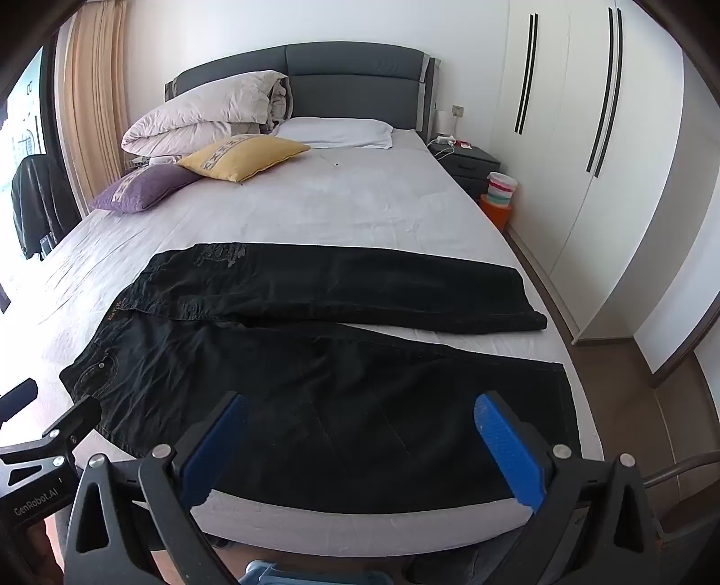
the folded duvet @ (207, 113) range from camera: 986 millimetres.
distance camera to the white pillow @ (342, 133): 1300 millimetres.
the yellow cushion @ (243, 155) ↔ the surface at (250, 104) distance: 534 millimetres.
